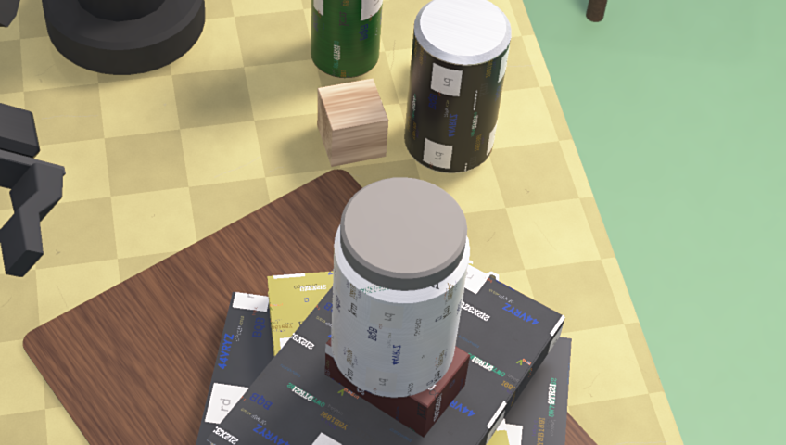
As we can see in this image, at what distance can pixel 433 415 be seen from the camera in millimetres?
845

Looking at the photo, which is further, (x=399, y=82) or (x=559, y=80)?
(x=559, y=80)

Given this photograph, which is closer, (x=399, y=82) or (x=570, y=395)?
(x=570, y=395)

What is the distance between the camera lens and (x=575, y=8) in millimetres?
2249

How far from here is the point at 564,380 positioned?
3.050ft

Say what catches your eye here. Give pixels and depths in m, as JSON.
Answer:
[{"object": "block", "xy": [352, 122], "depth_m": 1.020}, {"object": "jar", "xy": [398, 286], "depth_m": 0.738}]

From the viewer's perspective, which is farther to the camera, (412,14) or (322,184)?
(412,14)

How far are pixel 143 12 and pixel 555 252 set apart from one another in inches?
13.99

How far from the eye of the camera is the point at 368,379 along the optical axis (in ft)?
2.66

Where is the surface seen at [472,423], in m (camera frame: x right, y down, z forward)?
(0.047, 0.120, 0.860)

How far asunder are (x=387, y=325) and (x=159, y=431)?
0.22 metres

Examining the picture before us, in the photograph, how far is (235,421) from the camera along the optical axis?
33.59 inches

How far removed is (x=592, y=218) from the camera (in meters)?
1.03

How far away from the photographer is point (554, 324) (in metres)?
0.91

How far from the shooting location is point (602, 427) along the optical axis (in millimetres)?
928

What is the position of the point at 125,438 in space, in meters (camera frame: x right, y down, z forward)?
(-0.167, 0.135, 0.904)

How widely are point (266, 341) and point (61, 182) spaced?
0.24m

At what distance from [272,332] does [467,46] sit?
0.750 ft
